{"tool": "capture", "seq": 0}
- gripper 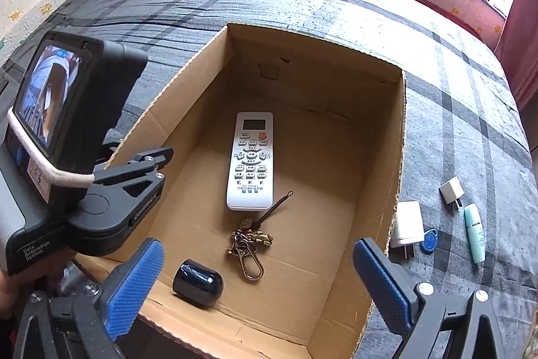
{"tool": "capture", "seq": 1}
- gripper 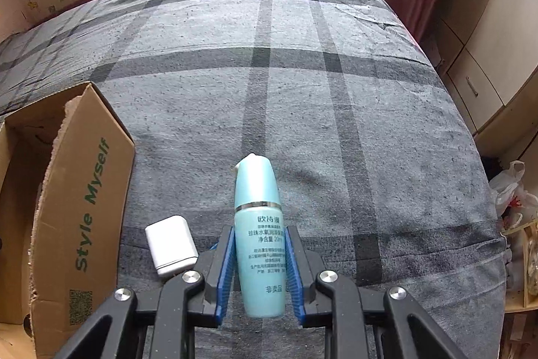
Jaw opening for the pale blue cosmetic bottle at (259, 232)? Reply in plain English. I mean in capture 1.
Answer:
Measured across, the pale blue cosmetic bottle at (259, 232) comes to 1.0 inches.
